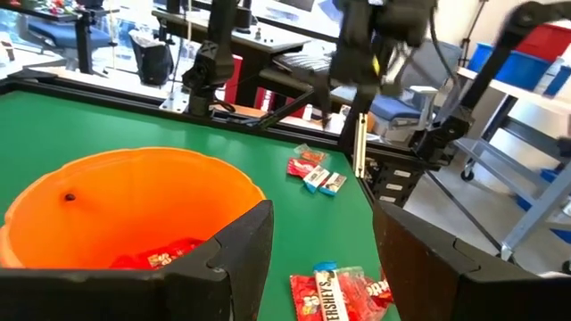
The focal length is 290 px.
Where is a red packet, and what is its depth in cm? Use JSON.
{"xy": [304, 286], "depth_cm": 34.3}
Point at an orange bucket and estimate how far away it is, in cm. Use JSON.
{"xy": [129, 200], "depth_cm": 28.3}
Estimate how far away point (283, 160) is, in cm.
61.3
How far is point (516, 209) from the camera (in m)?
2.604
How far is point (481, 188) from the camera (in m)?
2.795
